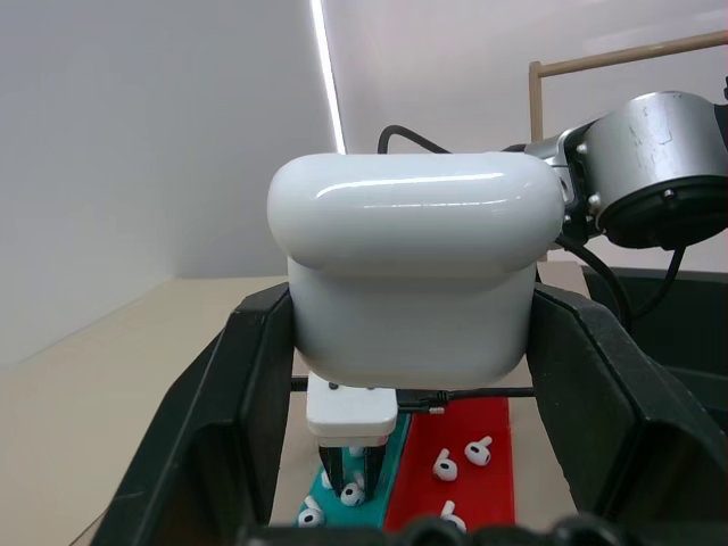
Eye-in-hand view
Question: Depth to the white case at x=408, y=284, please. Answer in a sentence.
Answer: I'd say 0.086 m.

Question: For this image, is point x=446, y=286 less than 0.04 m away from the camera?
Answer: No

Question: How far back from the lens is point x=192, y=390? Tell me briefly.
Answer: Roughly 0.064 m from the viewpoint.

Question: Which is farther from the spot the photo was taken from, point x=505, y=353 or point x=700, y=146? Answer in a sentence.
Answer: Point x=700, y=146 is deeper.

Question: What's the as-the-crow-flies distance from the white case at x=408, y=284 to point x=505, y=353? Tell me briefly.
Answer: About 0.025 m apart.

Question: Please tell me whether point x=691, y=205 or point x=364, y=367 is farther from the camera. Tell me briefly.
Answer: Probably point x=691, y=205.

Question: Distance of point x=613, y=165 from the lens? Answer in a sentence.
Answer: That's 0.228 m.

Question: Please give distance of point x=446, y=286 from point x=192, y=390. Tell me briefly.
Answer: Just about 0.048 m.

